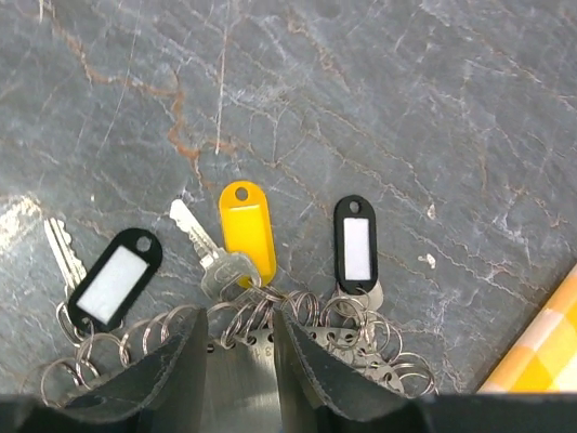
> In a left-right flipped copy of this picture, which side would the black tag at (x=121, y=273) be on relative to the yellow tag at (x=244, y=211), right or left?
right
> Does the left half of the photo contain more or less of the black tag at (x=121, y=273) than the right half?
more
